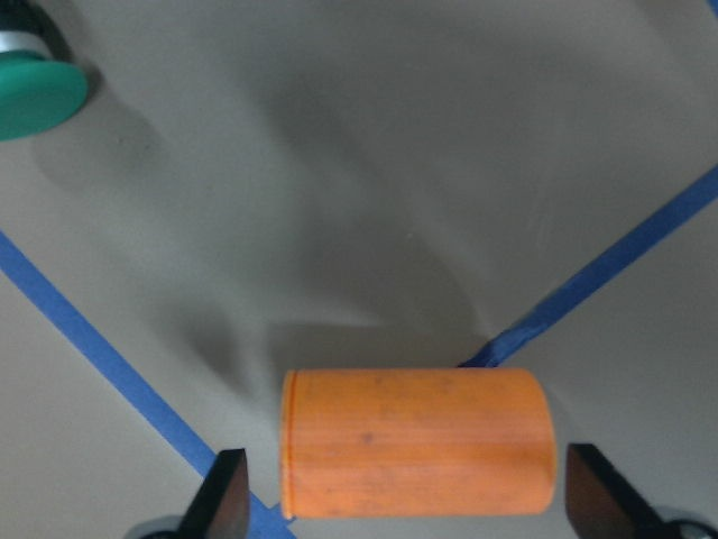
Q: what depth is pixel 672,289 at
a. 19 cm
b. 82 cm
c. 39 cm
d. 169 cm
A: a
Q: How do pixel 543,508 and pixel 100,248 compare, which is closer to the camera?
a. pixel 100,248
b. pixel 543,508
A: b
Q: please estimate depth for pixel 421,282
a. 19 cm
b. 4 cm
c. 38 cm
d. 9 cm
A: a
Q: Using depth, how far is pixel 46,155 from pixel 350,163?
a. 5 cm
b. 10 cm
A: b
Q: Can you measure pixel 543,508 to pixel 421,282?
a. 4 cm
b. 8 cm
A: b
Q: distance from pixel 325,236 to pixel 672,289?
a. 19 cm
b. 6 cm
c. 13 cm
d. 9 cm
A: c
